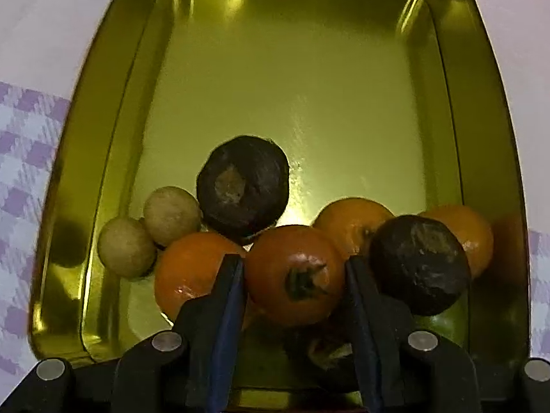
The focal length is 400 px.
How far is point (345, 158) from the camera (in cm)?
18.8
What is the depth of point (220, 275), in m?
0.104
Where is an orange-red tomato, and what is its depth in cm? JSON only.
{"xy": [292, 266], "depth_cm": 10.5}
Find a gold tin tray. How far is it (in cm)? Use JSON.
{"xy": [331, 38], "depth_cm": 21.6}
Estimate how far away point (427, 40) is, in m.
0.226
